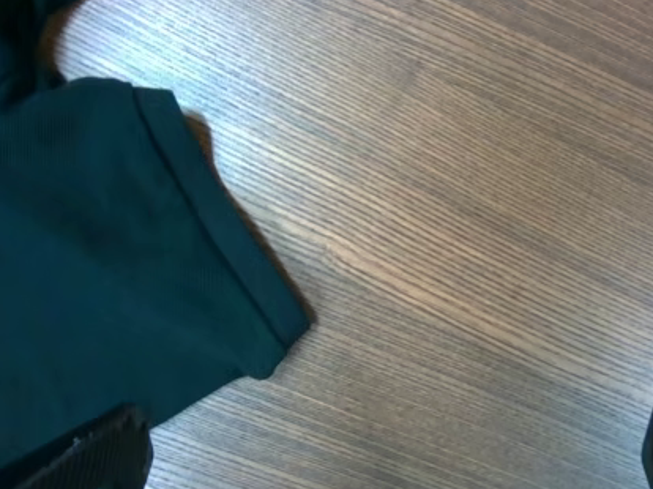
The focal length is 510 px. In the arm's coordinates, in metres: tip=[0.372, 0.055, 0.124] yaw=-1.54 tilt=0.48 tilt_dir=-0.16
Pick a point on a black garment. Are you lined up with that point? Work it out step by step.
Black garment: pixel (93, 295)
Where the gripper would land: (368, 328)
Error right in the picture ~ -0.114 m
Error up in the picture ~ 0.015 m
Picture right, in the arm's axes = (cos(yaw), sin(yaw)) = (cos(-1.54), sin(-1.54)) = (0.031, -1.000)
Picture up, in the arm's axes = (-sin(yaw), cos(yaw)) = (1.000, 0.031)
Move = error right * picture right + error up * picture up = -0.114 * (0.031, -1.000) + 0.015 * (1.000, 0.031) = (0.011, 0.114) m
Goal = tip + move = (0.372, 0.055) + (0.011, 0.114) = (0.383, 0.169) m
Length of the move = sqrt(0.011**2 + 0.114**2) = 0.115 m
Lined up (within 0.02 m)? 0.115 >= 0.02, so no
